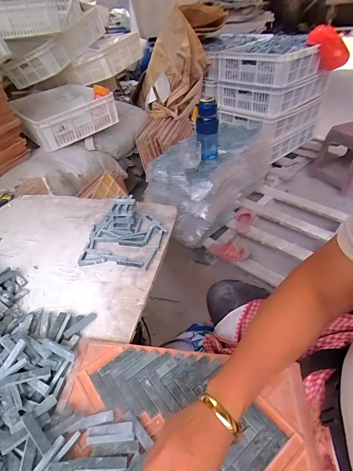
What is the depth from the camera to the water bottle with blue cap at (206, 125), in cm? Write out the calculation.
Edges: (207, 98), (207, 160)
Actual span parallel to the image plane ~ 23.6 cm
Span in pixels = 160 - 98 = 62 px
Focal length ~ 280 px
Distance from the camera = focal length * actual span / span in pixels = 280 * 23.6 / 62 = 106.6 cm
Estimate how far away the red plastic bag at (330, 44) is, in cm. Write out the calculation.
Edges: (317, 26), (339, 67)
Actual span parallel to the image plane ~ 21.4 cm
Span in pixels = sqrt((339 - 317)**2 + (67 - 26)**2) = 47 px
Distance from the camera = focal length * actual span / span in pixels = 280 * 21.4 / 47 = 127.5 cm
